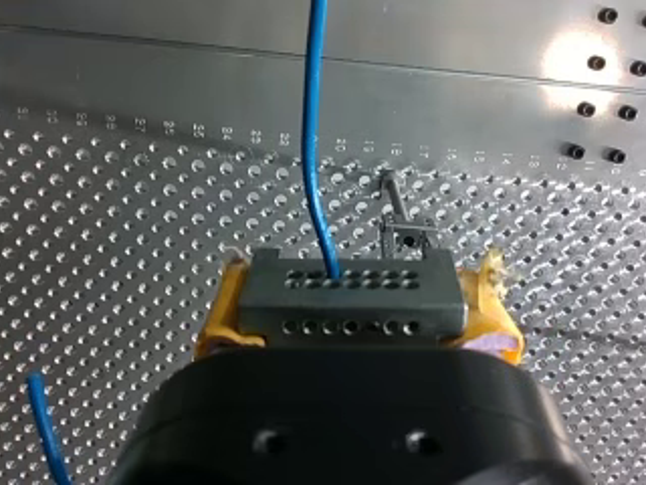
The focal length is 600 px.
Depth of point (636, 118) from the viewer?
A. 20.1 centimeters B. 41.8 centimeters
B. 41.8 centimeters
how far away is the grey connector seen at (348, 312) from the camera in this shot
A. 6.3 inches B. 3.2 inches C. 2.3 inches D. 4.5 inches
D. 4.5 inches
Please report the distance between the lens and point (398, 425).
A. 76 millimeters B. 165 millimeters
A. 76 millimeters
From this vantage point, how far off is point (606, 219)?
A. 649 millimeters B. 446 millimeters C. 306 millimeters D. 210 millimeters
B. 446 millimeters
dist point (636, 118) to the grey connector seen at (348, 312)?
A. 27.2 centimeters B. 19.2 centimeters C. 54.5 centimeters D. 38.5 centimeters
D. 38.5 centimeters
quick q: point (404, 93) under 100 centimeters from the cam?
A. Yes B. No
A. Yes
